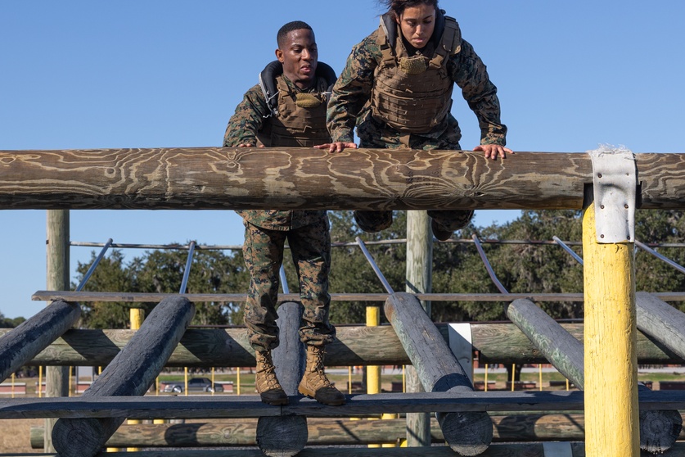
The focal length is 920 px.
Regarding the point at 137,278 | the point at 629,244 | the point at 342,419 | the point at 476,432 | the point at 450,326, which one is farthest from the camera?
the point at 137,278

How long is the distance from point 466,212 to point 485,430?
1101 mm

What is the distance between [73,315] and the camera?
25.0 ft

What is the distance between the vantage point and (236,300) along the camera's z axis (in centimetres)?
789

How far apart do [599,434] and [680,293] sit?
185 inches

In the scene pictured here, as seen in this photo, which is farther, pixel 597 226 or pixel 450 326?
pixel 450 326

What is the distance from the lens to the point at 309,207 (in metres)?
3.65

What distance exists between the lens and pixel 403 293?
25.4 ft

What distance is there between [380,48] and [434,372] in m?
1.99

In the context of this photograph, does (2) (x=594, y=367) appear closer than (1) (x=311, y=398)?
Yes

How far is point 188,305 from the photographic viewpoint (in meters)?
7.43

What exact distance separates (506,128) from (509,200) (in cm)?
88

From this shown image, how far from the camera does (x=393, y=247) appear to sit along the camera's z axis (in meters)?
33.4

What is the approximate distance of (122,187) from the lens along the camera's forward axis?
3574mm

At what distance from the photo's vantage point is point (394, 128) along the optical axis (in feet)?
15.8

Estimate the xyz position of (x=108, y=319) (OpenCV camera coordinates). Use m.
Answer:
(-7.54, 2.94, 29.69)

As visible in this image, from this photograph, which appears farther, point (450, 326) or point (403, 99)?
point (450, 326)

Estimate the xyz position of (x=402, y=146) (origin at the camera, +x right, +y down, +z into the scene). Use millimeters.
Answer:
(311, -428, 4775)

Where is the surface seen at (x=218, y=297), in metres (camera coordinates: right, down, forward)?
(-1.08, 0.60, 8.02)

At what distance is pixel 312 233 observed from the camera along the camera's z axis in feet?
15.4

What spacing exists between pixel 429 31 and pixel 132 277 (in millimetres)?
26666

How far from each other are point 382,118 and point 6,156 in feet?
6.40

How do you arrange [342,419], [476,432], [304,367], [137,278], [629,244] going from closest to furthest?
[629,244] < [476,432] < [304,367] < [342,419] < [137,278]
